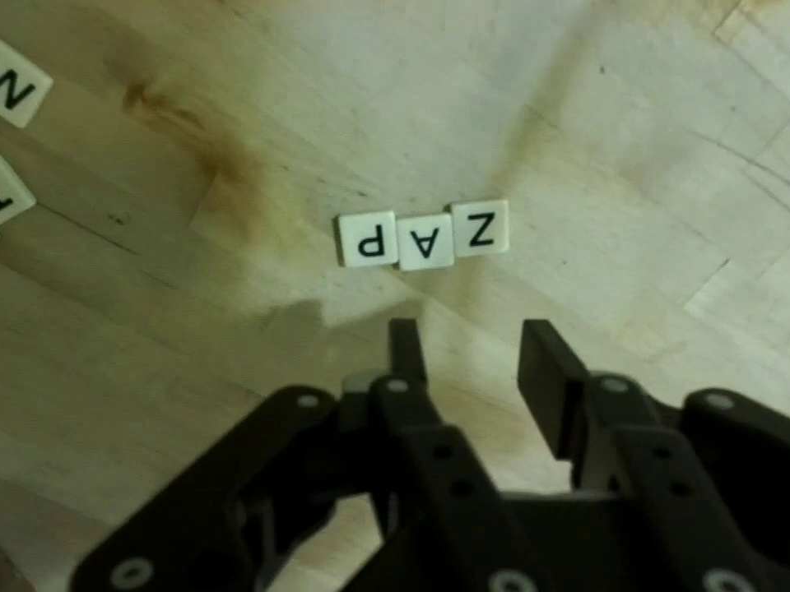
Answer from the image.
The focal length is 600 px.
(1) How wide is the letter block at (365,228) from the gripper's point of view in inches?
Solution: 0.7 inches.
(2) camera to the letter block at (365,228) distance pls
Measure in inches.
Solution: 8.0 inches.
